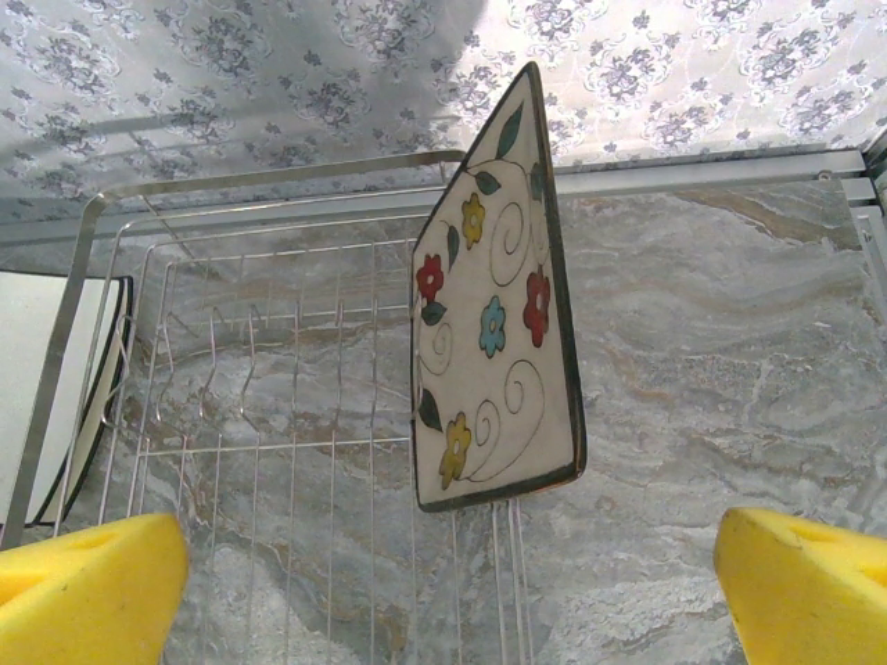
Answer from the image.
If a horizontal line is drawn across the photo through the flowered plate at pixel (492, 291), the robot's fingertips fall below it.
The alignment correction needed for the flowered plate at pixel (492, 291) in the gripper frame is 2.7cm right and 4.0cm down.
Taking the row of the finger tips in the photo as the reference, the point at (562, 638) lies below it.
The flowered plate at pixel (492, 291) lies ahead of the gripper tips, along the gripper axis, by 22.5cm.
